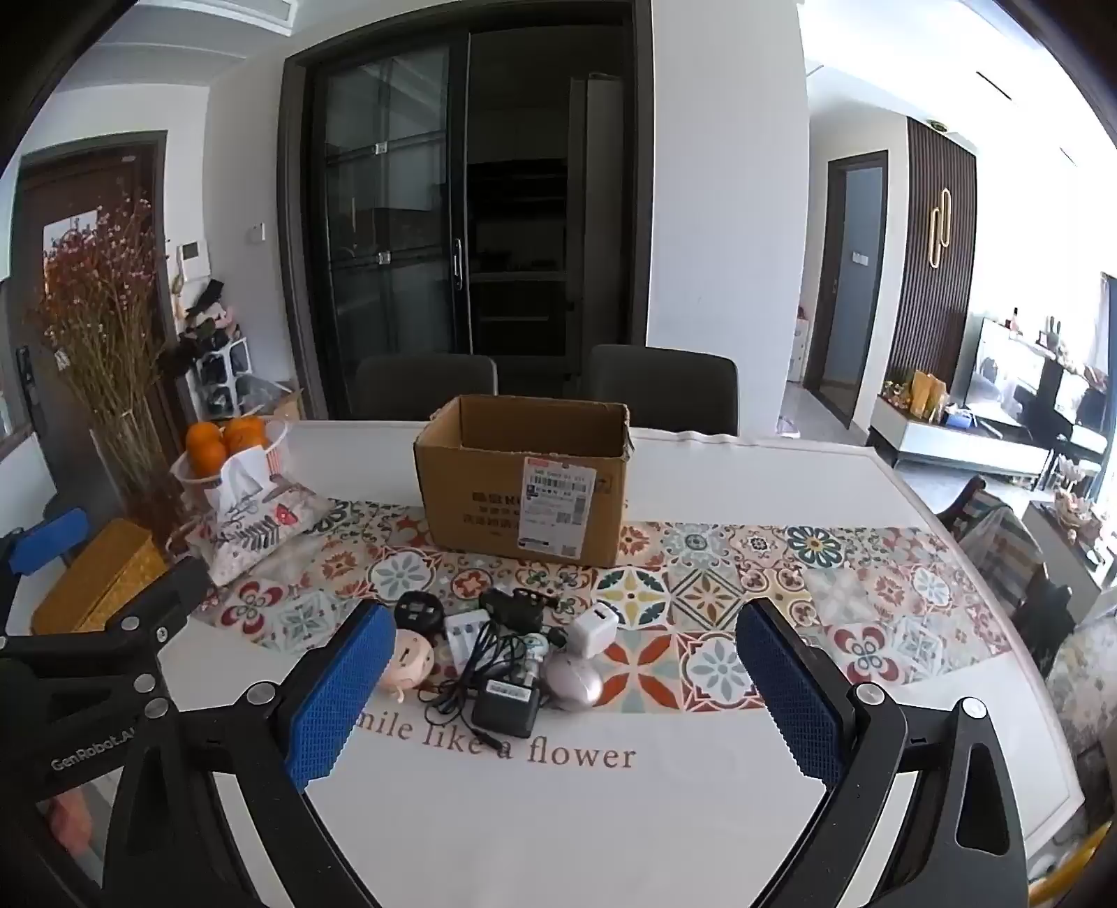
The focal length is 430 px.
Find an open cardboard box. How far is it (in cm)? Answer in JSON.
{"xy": [524, 503], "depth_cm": 47.3}
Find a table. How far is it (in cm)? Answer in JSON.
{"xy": [698, 802], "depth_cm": 26.6}
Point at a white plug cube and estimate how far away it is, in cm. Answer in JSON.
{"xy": [594, 628], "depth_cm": 38.0}
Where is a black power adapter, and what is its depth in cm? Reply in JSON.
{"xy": [505, 706], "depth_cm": 32.6}
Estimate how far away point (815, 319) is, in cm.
313.2
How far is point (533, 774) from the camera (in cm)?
29.6
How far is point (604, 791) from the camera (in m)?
0.282
